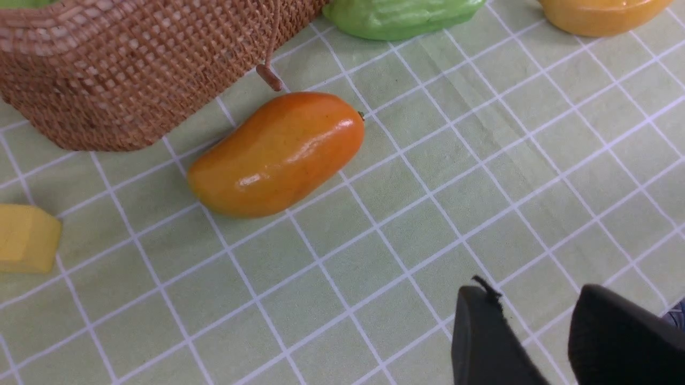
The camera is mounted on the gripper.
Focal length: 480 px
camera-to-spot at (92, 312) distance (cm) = 29.9
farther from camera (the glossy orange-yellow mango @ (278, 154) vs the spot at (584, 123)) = spot at (584, 123)
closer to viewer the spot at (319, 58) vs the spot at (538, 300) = spot at (538, 300)
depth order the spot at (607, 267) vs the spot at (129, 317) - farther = spot at (607, 267)
